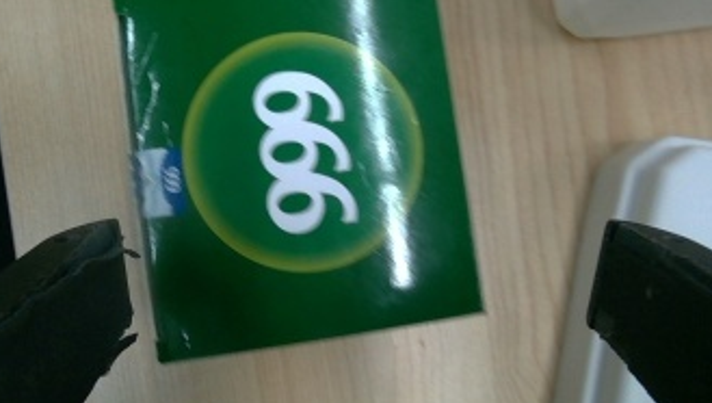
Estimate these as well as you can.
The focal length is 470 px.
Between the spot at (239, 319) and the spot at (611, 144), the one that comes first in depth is the spot at (239, 319).
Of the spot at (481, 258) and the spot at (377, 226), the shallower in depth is the spot at (377, 226).
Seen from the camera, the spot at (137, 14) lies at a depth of 104 mm.
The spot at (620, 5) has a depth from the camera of 170 mm.
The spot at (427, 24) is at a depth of 113 mm.
